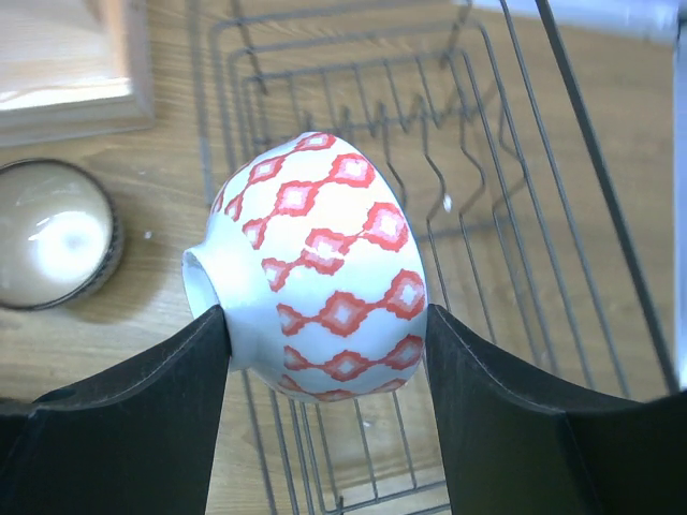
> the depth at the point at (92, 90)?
Around 32.8 cm
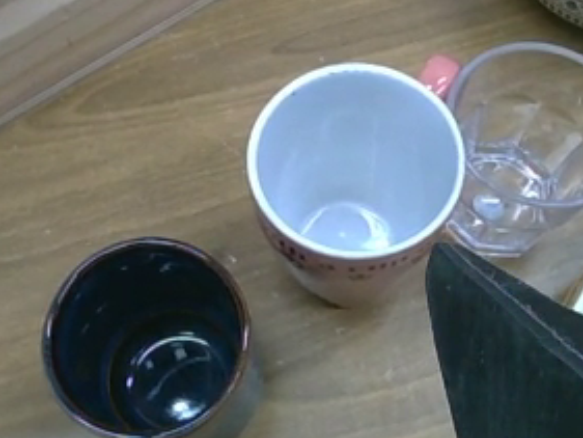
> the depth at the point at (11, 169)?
Around 35.7 cm
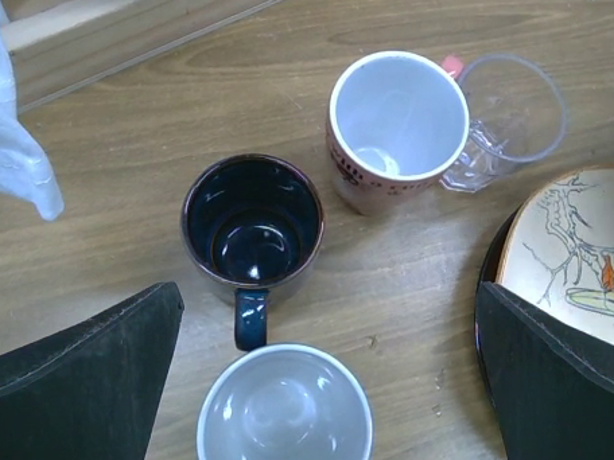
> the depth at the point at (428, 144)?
Around 28.3 cm
